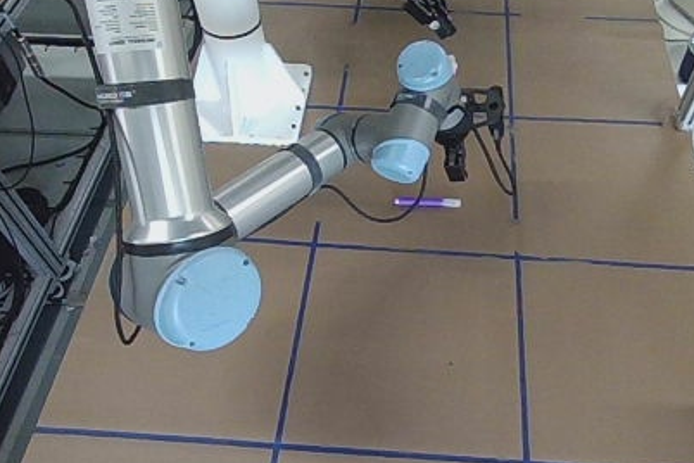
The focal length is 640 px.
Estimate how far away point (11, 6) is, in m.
1.82
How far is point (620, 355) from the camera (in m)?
1.12
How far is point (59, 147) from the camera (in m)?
2.43
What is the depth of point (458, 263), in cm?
122.8
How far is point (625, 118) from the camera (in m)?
1.47
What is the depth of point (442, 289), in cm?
119.2
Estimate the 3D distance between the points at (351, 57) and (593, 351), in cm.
93.4
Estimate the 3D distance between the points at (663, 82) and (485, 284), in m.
0.76
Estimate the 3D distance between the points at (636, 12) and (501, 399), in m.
1.19
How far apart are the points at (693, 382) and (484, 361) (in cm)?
35.5
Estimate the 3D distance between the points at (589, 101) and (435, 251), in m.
0.58
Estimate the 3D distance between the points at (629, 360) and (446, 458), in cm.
37.2
